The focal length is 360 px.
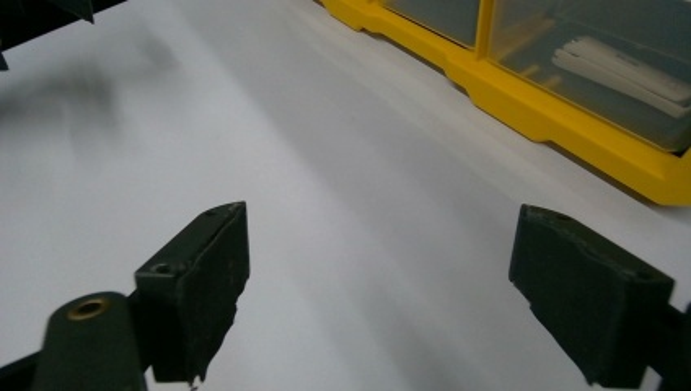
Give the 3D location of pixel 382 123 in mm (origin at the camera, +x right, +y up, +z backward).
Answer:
(25, 50, -244)

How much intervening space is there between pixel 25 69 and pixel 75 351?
0.52m

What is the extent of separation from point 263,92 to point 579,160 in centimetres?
23.1

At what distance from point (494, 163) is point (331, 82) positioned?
144mm

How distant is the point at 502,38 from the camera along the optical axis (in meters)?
0.21

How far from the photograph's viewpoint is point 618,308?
0.07 m

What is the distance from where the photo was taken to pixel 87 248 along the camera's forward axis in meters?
0.23

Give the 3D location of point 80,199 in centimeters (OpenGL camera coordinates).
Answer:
(-19.5, -0.3, -26.0)

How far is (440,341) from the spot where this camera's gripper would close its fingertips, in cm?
7.9

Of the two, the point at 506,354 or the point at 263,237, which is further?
the point at 263,237

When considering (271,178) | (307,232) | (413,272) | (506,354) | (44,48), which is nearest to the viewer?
(506,354)

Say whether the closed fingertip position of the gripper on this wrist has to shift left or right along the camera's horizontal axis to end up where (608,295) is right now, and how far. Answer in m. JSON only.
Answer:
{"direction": "right", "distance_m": 0.041}

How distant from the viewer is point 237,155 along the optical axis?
254 millimetres

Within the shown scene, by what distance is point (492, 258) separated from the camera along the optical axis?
0.17 metres

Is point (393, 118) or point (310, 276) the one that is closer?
point (310, 276)

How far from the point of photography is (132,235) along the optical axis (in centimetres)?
22.9

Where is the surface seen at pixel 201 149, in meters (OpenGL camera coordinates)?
(-0.108, 0.035, -0.266)

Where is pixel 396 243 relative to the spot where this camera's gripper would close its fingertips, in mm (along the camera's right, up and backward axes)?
(19, -19, -75)

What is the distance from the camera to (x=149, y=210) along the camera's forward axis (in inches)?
9.40

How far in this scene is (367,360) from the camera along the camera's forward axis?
0.16 meters

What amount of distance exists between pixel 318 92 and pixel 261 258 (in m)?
0.14

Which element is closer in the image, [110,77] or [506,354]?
[506,354]

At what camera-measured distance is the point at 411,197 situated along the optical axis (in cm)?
20.2

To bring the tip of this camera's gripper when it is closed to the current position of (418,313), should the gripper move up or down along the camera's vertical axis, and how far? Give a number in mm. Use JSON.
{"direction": "down", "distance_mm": 48}

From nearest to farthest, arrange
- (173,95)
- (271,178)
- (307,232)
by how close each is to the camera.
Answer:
1. (307,232)
2. (271,178)
3. (173,95)

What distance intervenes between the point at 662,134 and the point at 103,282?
0.996ft

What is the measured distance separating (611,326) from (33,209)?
34.7 centimetres
